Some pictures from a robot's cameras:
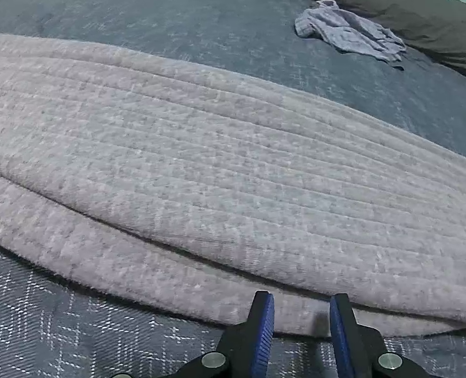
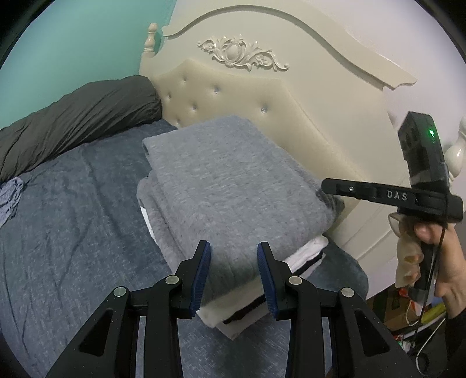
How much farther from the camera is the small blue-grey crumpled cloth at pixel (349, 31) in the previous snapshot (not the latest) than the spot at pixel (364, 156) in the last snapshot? 17.5 cm
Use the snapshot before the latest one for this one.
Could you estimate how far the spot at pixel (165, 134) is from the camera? Approx. 17.1 cm
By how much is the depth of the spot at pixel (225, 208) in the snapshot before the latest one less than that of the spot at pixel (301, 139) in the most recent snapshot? 26.5 cm
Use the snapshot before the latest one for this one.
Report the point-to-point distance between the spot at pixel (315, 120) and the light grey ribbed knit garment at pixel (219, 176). Approx. 9.8 cm
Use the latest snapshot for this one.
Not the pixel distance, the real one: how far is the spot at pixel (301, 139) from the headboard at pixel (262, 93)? Approx. 16.3 cm
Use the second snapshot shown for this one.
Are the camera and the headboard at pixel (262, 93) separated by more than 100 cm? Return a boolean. False
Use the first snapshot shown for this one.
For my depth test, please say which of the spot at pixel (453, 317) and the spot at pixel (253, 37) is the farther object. The spot at pixel (253, 37)
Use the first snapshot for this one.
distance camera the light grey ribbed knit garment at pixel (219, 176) Approx. 15.9 cm
